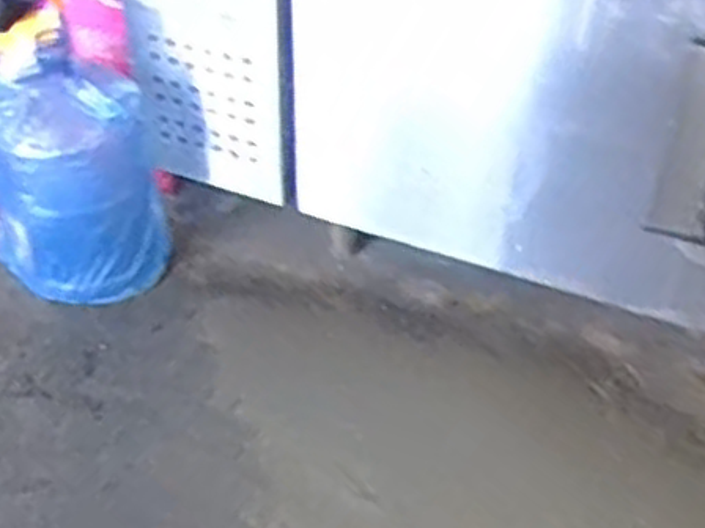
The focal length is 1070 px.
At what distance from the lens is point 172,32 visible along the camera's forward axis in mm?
1712

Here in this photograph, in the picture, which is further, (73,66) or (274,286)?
(274,286)

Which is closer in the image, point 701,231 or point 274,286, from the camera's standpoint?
point 701,231

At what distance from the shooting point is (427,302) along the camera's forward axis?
1.91 m

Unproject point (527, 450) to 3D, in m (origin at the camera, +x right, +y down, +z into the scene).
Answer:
(0.268, 0.287, 1.679)

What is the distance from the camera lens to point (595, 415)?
67.99 inches

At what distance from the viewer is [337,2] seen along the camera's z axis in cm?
164.8

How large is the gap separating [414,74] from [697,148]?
48.3 centimetres

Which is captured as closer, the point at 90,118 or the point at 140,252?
the point at 90,118

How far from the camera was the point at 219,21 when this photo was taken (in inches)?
65.57

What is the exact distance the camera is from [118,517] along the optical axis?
5.324 ft

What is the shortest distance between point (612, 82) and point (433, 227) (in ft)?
1.71

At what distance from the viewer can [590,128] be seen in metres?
1.61

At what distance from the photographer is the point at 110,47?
2.01m

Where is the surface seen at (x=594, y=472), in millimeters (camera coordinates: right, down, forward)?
(363, 316, 1663)

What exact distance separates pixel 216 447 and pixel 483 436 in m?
0.43

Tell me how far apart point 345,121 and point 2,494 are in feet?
2.72

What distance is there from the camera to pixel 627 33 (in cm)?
146.4

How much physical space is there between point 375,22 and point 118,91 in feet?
1.43

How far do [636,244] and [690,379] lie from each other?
28.3cm

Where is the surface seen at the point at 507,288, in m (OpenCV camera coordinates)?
(0.269, 0.043, 1.909)
